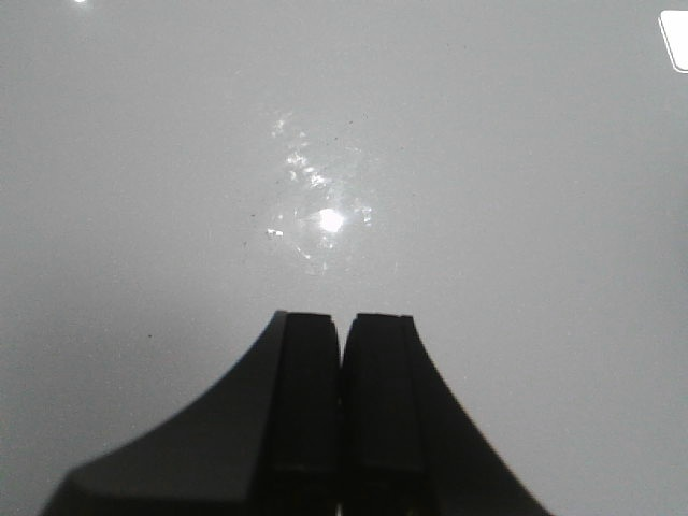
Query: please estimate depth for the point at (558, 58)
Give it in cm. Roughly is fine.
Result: ~40 cm.
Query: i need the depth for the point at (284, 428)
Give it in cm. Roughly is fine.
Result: ~8 cm.
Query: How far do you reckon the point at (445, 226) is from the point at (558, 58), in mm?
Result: ~175 mm.
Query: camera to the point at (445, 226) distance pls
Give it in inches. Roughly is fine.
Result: ~13 in.
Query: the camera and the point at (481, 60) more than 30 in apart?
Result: No.
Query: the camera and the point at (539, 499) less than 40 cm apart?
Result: Yes.
